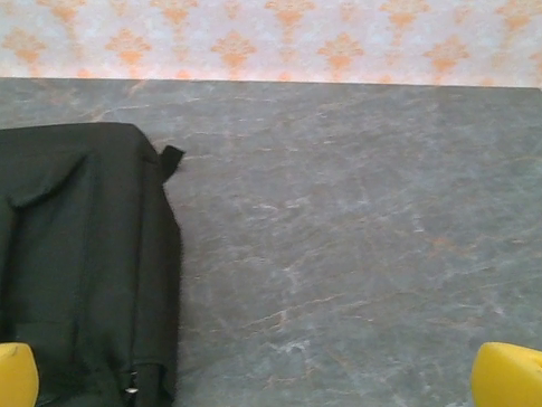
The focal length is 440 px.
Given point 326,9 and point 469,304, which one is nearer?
point 469,304

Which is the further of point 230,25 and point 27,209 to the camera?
point 230,25

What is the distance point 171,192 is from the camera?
46.9 centimetres

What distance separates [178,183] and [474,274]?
0.313 metres

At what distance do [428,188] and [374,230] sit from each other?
90mm

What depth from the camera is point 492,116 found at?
0.569 m

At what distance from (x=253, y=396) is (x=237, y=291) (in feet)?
0.304

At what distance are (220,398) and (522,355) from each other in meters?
0.298

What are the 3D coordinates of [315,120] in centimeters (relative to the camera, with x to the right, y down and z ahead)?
(5.6, -10.5, 55.3)

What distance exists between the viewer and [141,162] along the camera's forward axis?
1.153 ft

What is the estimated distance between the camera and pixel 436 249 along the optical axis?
1.431ft

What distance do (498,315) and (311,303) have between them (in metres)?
0.167

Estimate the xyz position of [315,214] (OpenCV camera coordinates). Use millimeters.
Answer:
(46, 11, 459)

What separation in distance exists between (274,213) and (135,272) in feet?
0.633

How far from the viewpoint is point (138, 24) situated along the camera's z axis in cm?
55.1

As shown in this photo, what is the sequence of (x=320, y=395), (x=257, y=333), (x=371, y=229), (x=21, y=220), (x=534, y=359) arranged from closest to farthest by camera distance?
(x=534, y=359)
(x=21, y=220)
(x=320, y=395)
(x=257, y=333)
(x=371, y=229)

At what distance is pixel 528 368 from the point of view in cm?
7.9

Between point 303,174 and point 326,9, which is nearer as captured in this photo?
point 303,174

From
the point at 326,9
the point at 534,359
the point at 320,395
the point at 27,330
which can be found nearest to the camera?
the point at 534,359

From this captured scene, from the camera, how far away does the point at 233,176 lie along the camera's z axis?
0.488m

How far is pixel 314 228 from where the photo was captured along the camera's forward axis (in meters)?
0.446

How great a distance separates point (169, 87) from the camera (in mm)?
584

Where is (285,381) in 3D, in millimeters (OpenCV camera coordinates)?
(11, 143, 351)
